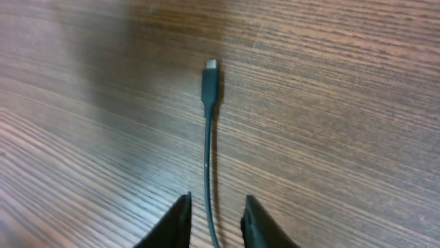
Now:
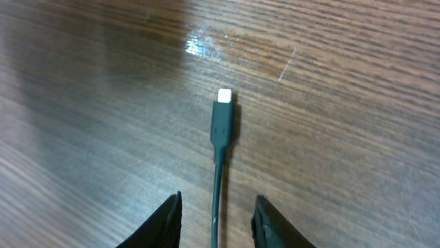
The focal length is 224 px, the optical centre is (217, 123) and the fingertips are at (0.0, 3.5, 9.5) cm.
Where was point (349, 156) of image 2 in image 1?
[308, 101]
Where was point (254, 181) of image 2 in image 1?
[237, 132]
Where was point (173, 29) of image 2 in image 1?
[170, 18]
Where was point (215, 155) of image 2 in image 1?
[205, 112]
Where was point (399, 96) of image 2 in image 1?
[340, 52]
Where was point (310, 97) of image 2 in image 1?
[276, 60]
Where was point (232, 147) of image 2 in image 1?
[219, 106]
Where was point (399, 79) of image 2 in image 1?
[339, 40]
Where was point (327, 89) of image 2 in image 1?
[288, 53]
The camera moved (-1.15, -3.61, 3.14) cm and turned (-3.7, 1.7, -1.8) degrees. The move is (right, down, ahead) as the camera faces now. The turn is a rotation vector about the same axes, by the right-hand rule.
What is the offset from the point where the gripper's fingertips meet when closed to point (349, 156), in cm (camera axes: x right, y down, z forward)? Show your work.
Same point in image 1: (308, 101)
Lens distortion: small
Without the rotation = (308, 101) rotated by (3.7, -1.7, 1.8) degrees = (302, 89)
Disparity in y = 89 - 156 = -67 px
Pixels from centre = 89 - 123 = -34 px
Depth = (focal length × move down - pixels from centre × move ahead) / disparity = (224 × (-3.61) - (-34) × 3.14) / (-67) = (-808.64 - (-106.76)) / (-67) = -701.88 / (-67) = 10.5 cm
Right of the camera = (x - centre x) × depth / focal length = (349 - 217) × 10.5 / 224 = 6.2 cm
Down from the camera = (y - centre y) × depth / focal length = (156 - 123) × 10.5 / 224 = 1.5 cm
From the fingertips = (right, down, depth) - fingertips = (6.2, 1.5, 10.5) - (0.0, 3.5, 9.5) = (6.2, -2.0, 1.0) cm
Between the fingers? no
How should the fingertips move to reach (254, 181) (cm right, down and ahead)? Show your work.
Same point in image 1: (237, 132)
Lens distortion: small
Without the rotation = (237, 132) rotated by (3.7, -1.7, 1.8) degrees = (230, 118)
Disparity in y = 118 - 181 = -63 px
Pixels from centre = 118 - 123 = -5 px
Depth = (focal length × move down - pixels from centre × move ahead) / disparity = (224 × (-3.61) - (-5) × 3.14) / (-63) = (-808.64 - (-15.7)) / (-63) = -792.94 / (-63) = 12.6 cm
Right of the camera = (x - centre x) × depth / focal length = (254 - 217) × 12.6 / 224 = 2.1 cm
Down from the camera = (y - centre y) × depth / focal length = (181 - 123) × 12.6 / 224 = 3.3 cm
From the fingertips = (right, down, depth) - fingertips = (2.1, 3.3, 12.6) - (0.0, 3.5, 9.5) = (2.1, -0.2, 3.1) cm
Between the fingers? no
